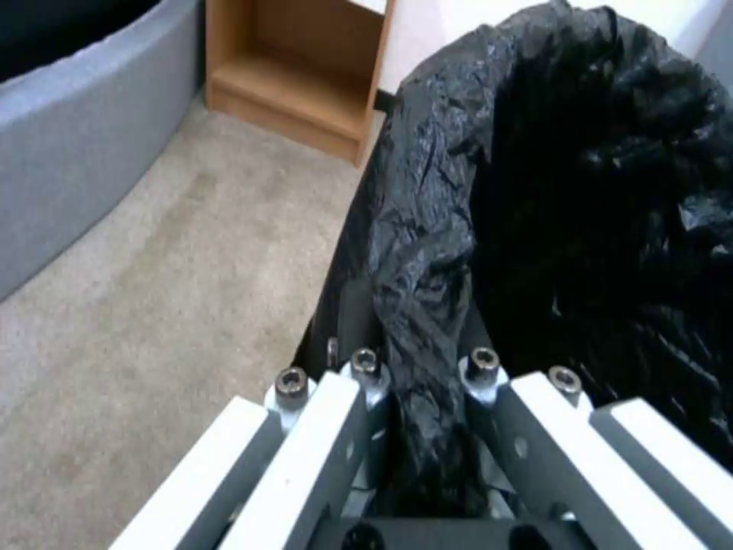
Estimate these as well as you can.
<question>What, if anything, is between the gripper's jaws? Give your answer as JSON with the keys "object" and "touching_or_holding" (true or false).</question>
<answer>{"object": "rim of a bin lined with a plastic bag", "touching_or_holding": true}</answer>
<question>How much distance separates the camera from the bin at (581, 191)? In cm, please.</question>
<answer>20.6 cm</answer>
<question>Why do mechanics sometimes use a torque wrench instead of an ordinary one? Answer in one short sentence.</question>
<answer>It lets them tighten a bolt to a specific torque, so it's neither too loose nor too tight.</answer>
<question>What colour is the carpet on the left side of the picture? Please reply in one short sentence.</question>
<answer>The carpet is beige.</answer>
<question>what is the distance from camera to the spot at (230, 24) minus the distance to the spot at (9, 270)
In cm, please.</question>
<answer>43.2 cm</answer>
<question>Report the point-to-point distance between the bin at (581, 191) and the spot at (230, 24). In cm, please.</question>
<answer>94.2 cm</answer>
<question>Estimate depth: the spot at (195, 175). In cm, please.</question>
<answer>75.0 cm</answer>
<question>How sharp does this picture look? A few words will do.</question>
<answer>Slightly soft and grainy</answer>
